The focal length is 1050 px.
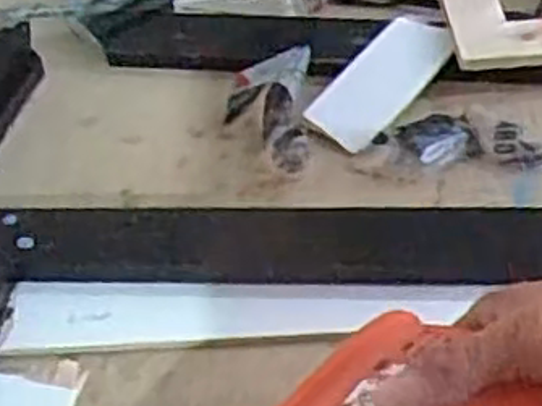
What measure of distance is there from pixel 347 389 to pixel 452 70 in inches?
13.26

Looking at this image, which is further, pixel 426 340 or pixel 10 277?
pixel 10 277

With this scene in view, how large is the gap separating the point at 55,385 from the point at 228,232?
12.1 centimetres

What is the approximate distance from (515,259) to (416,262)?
51mm

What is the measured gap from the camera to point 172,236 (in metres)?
0.567

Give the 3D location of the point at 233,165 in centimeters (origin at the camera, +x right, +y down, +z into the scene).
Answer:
(-2.3, -2.3, 64.6)

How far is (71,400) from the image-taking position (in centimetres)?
50.3

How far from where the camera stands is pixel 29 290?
0.556 meters

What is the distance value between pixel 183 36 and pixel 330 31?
0.102 m

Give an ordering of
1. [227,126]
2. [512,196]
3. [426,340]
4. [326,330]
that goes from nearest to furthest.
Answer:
[426,340], [326,330], [512,196], [227,126]

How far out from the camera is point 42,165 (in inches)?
26.06

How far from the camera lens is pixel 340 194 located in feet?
2.012

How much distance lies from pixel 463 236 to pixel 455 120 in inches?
4.87

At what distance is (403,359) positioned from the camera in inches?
16.03

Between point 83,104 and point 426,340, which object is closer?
point 426,340

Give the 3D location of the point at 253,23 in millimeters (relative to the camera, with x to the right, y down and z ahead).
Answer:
(-13, -128, 748)

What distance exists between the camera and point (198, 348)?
52.5 cm

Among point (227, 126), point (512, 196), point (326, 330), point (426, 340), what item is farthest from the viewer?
point (227, 126)

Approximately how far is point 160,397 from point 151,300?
2.44 inches

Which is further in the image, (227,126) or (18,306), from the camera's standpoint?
(227,126)

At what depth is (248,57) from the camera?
28.60 inches

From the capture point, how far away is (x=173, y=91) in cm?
72.2

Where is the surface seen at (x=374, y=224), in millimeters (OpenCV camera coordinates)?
(55, 11, 558)
